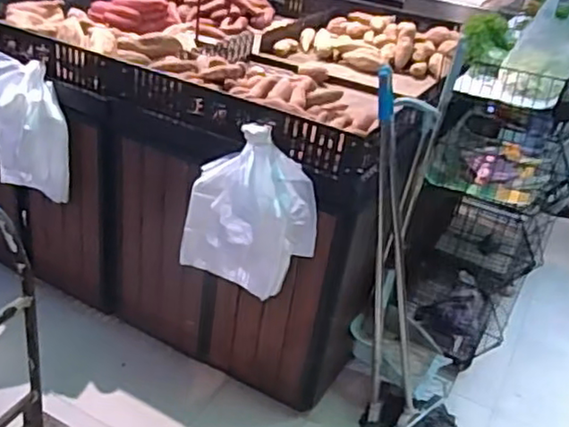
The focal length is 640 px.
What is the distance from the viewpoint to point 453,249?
2.781 meters

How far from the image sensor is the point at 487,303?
2588 mm

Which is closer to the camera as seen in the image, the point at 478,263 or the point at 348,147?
the point at 348,147

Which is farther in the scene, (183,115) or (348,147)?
(183,115)

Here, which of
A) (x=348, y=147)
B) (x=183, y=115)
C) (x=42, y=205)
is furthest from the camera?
(x=42, y=205)

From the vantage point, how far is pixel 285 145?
1.732 metres

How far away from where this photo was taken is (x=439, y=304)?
8.431ft

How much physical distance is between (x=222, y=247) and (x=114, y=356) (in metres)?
0.732

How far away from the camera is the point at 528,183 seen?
217.3 centimetres

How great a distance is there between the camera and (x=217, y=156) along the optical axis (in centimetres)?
181.7

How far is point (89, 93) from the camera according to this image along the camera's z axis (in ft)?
6.755

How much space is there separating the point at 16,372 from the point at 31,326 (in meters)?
0.896

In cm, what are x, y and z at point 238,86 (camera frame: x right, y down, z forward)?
(-14.8, -40.0, 203.4)

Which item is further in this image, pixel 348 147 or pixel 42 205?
pixel 42 205

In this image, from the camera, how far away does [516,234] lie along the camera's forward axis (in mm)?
2485

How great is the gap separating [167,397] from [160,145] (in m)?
0.846

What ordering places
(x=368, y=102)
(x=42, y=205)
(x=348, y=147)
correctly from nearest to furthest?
(x=348, y=147) < (x=368, y=102) < (x=42, y=205)

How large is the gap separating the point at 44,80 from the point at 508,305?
193.6 centimetres

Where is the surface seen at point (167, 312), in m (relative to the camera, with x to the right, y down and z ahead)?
(-0.415, 0.353, 2.222)

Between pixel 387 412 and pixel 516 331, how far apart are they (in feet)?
2.613

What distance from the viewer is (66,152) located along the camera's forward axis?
217.1 centimetres

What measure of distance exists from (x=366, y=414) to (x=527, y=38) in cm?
133.6

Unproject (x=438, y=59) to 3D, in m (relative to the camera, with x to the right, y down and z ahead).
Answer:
(0.652, -0.651, 2.808)
